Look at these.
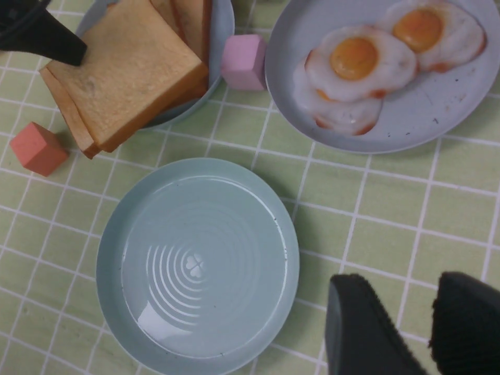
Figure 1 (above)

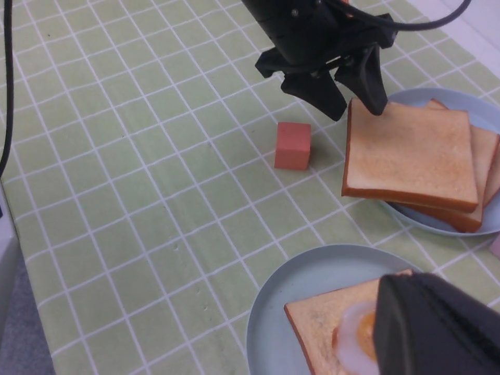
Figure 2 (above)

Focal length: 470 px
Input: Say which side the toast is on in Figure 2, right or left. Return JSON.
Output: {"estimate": "right"}
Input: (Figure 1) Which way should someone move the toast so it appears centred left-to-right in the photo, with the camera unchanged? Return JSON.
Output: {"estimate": "right"}
